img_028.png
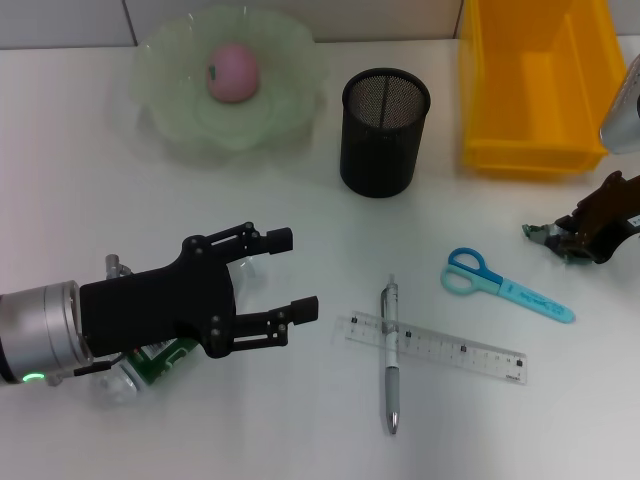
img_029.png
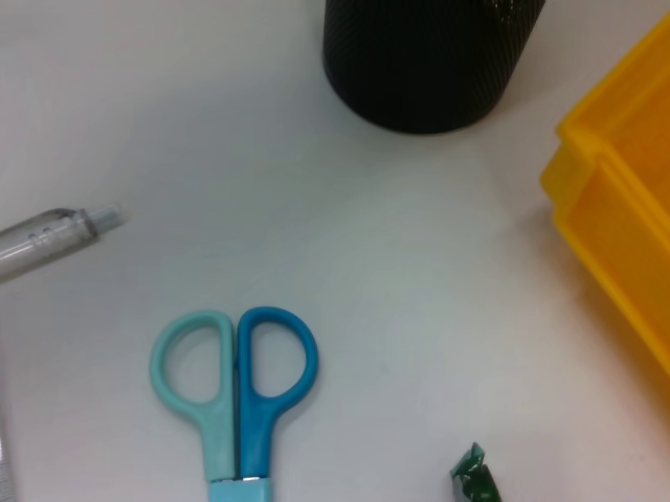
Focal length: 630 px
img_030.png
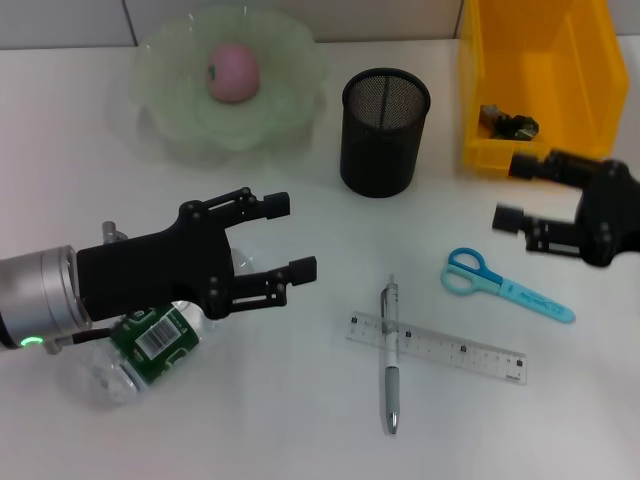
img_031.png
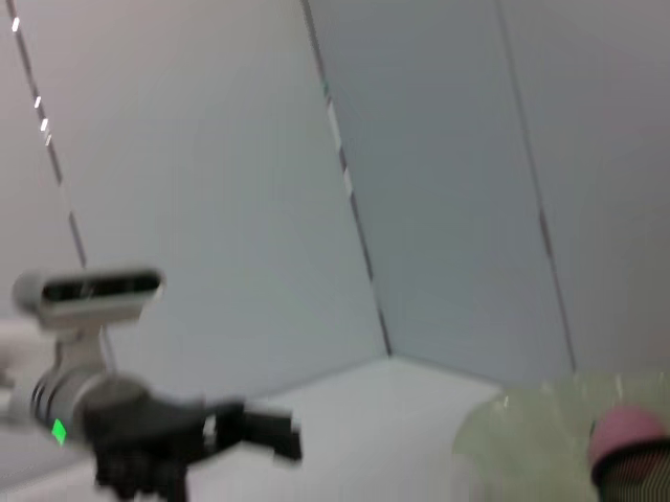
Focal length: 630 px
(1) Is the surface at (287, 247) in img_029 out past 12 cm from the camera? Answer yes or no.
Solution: yes
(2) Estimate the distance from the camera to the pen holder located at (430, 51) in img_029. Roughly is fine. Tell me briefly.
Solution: About 22 cm.
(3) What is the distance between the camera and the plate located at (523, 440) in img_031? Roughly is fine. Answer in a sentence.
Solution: That's 57 cm.
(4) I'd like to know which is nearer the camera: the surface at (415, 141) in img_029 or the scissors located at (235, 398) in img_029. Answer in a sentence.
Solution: It looks like the scissors located at (235, 398) in img_029 is nearer.
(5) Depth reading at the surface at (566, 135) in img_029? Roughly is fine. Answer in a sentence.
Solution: I'd say 19 cm.
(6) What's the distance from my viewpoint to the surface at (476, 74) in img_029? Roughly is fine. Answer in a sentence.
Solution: I'd estimate 23 cm.
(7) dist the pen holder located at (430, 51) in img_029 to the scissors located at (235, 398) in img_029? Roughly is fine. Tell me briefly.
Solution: About 13 cm.
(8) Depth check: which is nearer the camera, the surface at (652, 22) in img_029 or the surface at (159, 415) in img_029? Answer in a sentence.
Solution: The surface at (159, 415) in img_029 is the nearer one.
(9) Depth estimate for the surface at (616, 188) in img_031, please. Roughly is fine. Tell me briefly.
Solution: Looks like 56 cm.
